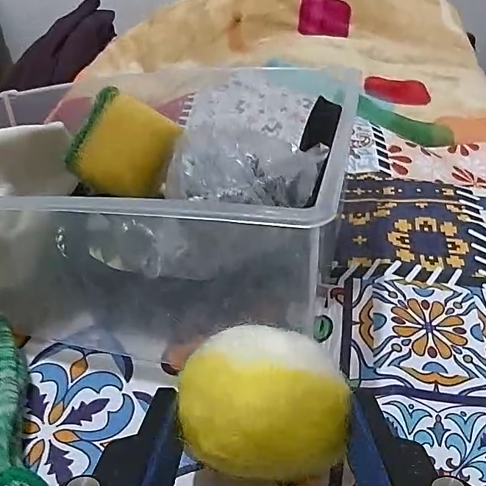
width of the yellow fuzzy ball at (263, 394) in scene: 0.04 meters
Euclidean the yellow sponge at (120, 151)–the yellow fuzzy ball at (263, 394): 0.09 meters
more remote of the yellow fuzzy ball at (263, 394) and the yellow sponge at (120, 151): The yellow sponge
